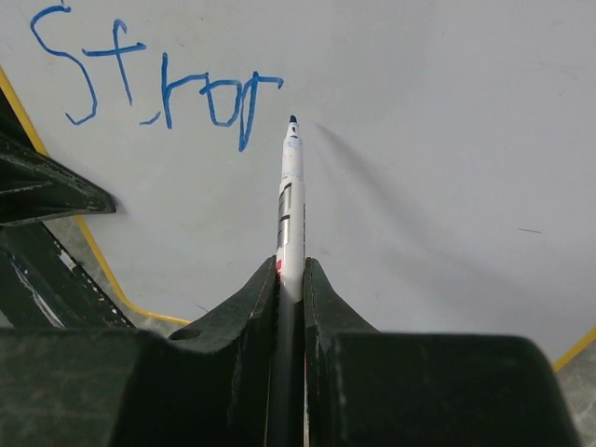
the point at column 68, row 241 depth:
44 centimetres
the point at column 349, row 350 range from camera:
3 centimetres
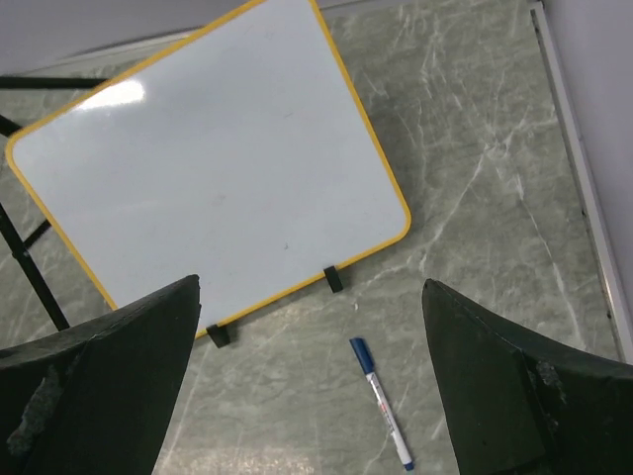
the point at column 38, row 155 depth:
39 centimetres
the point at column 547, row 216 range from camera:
44 centimetres
